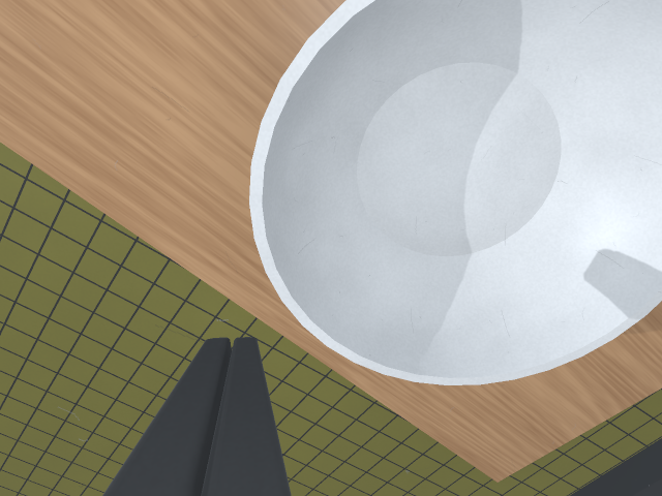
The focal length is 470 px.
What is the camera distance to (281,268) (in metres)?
0.122

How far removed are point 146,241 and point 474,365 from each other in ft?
0.365

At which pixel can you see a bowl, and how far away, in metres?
(467, 183), 0.140 metres

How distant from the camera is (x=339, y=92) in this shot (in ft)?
0.388

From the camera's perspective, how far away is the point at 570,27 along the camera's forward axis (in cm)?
11.0

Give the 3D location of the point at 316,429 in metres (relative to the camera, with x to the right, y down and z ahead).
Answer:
(-0.006, 0.077, 0.201)

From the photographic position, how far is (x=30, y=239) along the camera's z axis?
0.157 meters

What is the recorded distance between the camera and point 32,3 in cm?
12.2

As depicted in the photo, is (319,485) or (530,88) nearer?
(530,88)

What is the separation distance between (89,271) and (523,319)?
0.474ft

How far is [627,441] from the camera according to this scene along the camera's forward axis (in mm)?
203

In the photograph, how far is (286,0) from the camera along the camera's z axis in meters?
0.121

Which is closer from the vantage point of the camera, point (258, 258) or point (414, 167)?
point (414, 167)

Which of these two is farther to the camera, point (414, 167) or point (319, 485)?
point (319, 485)

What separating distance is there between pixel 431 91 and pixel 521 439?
15.4 cm

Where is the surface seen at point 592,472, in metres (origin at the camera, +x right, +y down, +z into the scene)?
(0.118, 0.102, 0.213)

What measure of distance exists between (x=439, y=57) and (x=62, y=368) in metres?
0.177

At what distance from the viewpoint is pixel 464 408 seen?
0.192 metres
